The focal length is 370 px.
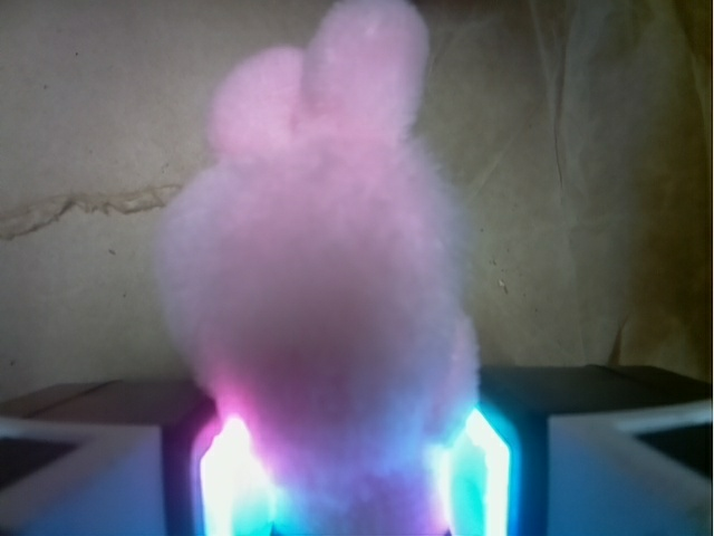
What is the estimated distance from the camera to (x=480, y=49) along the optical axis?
8.8 cm

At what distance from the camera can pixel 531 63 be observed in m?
0.091

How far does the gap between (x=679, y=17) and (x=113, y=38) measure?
0.430ft

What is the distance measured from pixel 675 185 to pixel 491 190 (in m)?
0.051

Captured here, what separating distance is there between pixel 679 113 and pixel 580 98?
2.6 centimetres

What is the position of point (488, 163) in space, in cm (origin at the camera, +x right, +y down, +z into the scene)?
(3.8, -2.8, 9.2)

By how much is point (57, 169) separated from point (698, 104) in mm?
145

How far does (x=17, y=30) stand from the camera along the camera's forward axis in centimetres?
5.8

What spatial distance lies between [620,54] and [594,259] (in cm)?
5.5

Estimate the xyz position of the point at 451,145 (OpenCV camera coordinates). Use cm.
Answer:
(2.8, -3.2, 9.1)

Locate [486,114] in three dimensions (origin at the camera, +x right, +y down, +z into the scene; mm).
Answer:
(37, -40, 91)

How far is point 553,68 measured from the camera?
91 mm

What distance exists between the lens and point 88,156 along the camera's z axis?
0.063 m

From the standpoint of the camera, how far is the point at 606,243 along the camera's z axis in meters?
0.096

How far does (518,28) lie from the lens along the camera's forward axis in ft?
0.291

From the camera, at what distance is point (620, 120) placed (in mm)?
92

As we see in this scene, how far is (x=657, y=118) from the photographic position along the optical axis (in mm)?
89
